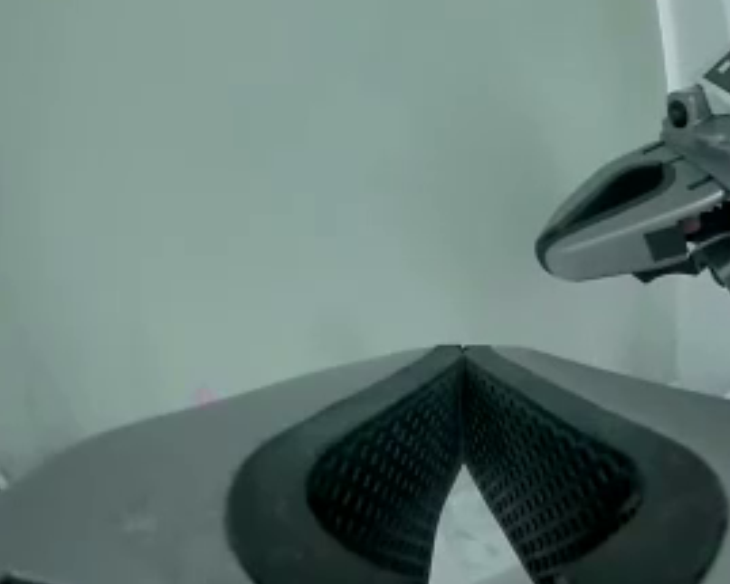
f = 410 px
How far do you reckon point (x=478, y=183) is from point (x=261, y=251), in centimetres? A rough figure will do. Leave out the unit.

40

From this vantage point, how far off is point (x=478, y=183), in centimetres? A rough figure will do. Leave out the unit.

70

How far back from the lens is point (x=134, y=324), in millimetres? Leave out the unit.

696

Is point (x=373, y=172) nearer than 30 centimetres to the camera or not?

Nope

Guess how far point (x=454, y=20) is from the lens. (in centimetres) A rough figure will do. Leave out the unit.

60

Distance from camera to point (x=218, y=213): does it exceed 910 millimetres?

Nope

